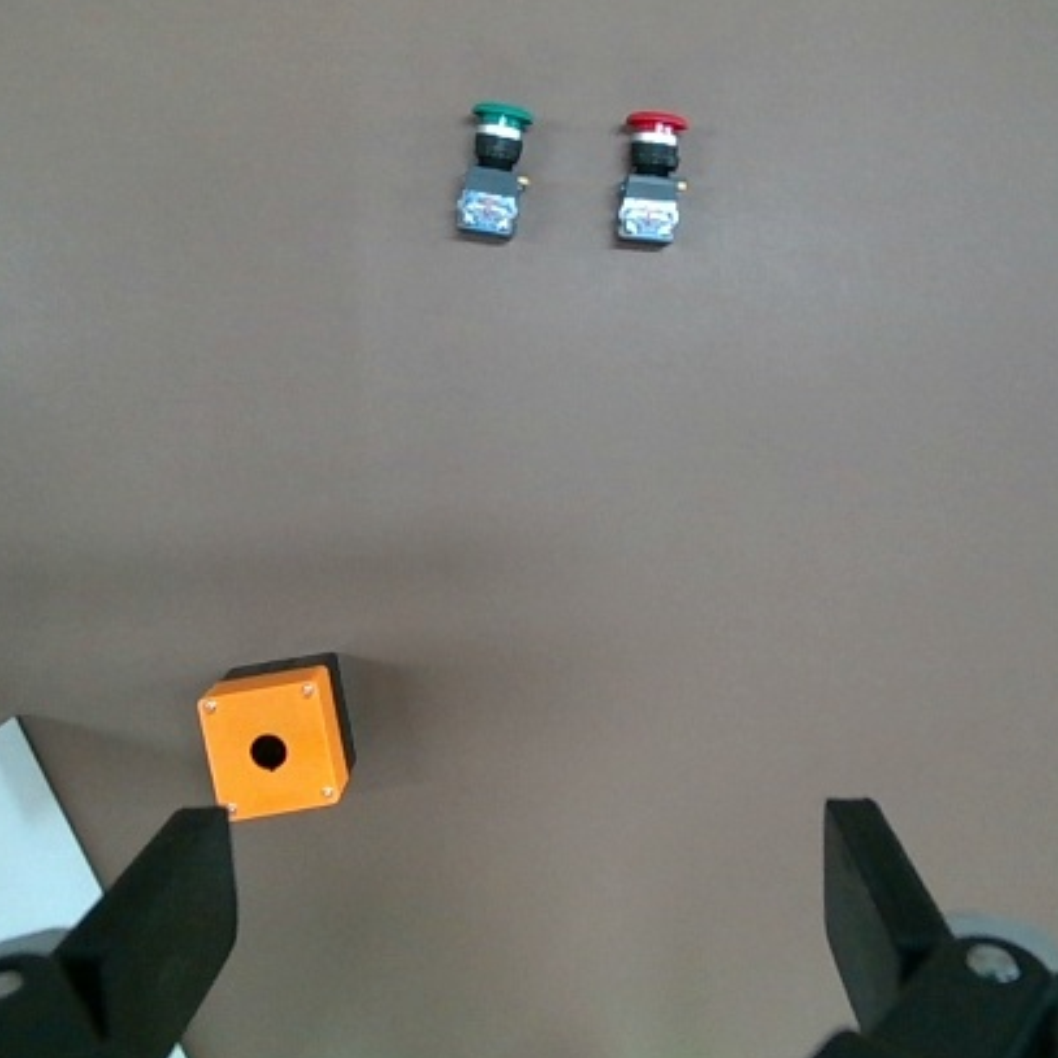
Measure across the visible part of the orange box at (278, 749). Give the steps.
Actual size ≈ 9.1 cm
Edges: (264, 663), (289, 809)
Size in pixels = √((289 − 264)² + (809 − 663)²) = 148 px
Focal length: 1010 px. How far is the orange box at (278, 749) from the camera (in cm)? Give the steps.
Distance from the camera = focal length × actual size ÷ size in pixels = 1010 × 9.1 ÷ 148 = 62.1 cm
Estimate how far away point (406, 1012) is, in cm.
69.1
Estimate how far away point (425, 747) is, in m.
0.674
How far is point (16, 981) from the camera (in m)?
0.105
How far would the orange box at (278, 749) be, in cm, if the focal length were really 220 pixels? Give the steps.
Distance from the camera = focal length × actual size ÷ size in pixels = 220 × 9.1 ÷ 148 = 13.5 cm
